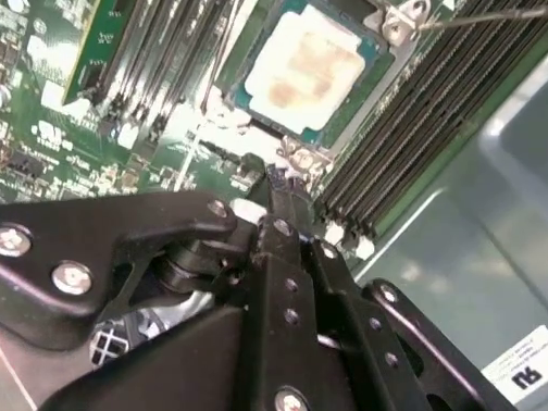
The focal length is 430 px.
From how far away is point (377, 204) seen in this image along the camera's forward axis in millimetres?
239

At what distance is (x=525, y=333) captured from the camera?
0.152 meters

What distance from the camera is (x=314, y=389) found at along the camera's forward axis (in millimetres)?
68

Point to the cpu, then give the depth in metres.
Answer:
[307, 60], 0.191 metres

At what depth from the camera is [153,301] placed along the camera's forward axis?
0.332ft

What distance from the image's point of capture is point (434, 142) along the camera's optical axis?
220 millimetres

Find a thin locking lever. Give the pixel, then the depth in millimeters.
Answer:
[511,12], 190 millimeters

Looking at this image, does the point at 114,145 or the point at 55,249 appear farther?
the point at 114,145

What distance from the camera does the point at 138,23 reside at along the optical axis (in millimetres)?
184

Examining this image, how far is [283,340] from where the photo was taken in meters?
0.074

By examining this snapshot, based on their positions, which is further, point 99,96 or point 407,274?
point 407,274

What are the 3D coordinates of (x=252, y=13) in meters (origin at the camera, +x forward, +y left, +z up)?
(0.186, 0.009, 0.081)

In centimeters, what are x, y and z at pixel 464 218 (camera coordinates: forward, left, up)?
(20.4, -8.8, -0.6)

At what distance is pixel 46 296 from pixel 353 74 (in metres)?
0.166

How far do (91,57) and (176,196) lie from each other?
0.310 feet

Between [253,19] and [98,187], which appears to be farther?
[98,187]

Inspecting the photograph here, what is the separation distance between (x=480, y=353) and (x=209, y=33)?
0.170m

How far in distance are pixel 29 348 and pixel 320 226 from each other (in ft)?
0.574

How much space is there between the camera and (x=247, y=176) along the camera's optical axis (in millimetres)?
228
